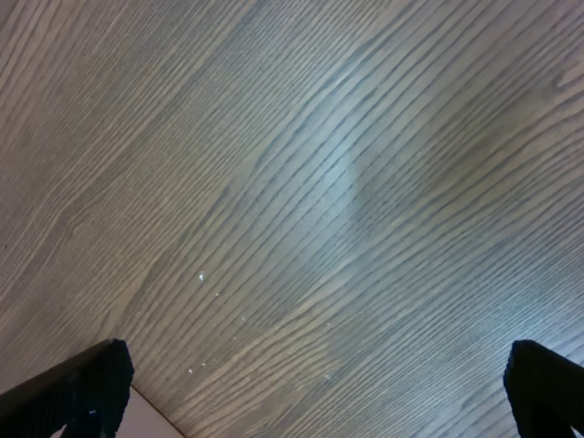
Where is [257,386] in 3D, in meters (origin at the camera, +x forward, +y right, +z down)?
(0.392, -0.034, 0.165)

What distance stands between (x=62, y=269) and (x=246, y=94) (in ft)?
0.880

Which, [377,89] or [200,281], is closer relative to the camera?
[377,89]

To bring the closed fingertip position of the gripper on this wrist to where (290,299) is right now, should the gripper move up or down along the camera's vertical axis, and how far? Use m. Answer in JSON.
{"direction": "down", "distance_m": 0.040}

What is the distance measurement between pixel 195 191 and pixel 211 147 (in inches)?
1.70

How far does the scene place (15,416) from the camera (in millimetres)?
64

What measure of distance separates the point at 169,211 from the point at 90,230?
0.092 m

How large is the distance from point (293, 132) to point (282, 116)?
16 mm

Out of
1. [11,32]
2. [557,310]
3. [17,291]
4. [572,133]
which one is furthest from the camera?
[17,291]

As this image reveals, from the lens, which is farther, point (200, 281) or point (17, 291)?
point (17, 291)

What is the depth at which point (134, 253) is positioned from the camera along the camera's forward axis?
39.4cm

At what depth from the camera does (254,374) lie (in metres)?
0.389

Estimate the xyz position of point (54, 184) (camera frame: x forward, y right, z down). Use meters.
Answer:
(0.401, -0.235, -0.034)

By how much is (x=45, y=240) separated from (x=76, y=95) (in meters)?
0.153

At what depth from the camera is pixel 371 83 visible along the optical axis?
0.307 metres

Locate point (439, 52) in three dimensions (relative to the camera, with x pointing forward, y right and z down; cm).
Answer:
(29.0, 11.2, -12.5)

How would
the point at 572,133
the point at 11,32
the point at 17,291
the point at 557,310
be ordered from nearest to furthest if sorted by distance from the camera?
the point at 572,133 → the point at 557,310 → the point at 11,32 → the point at 17,291

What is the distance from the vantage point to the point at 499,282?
0.314 m

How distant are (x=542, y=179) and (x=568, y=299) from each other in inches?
3.97

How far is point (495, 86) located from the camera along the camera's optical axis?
11.23 inches

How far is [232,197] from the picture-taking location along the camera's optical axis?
356mm

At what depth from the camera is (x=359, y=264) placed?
1.115 feet

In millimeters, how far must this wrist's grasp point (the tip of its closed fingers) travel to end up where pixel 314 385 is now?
307

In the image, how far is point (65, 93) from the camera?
37.6 cm

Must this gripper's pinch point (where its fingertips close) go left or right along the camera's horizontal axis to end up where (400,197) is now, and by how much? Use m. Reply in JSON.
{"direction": "right", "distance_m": 0.085}

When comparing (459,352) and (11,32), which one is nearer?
(459,352)

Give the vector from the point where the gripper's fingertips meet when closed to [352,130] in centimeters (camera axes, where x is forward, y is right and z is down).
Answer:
(22.3, 4.4, -10.6)
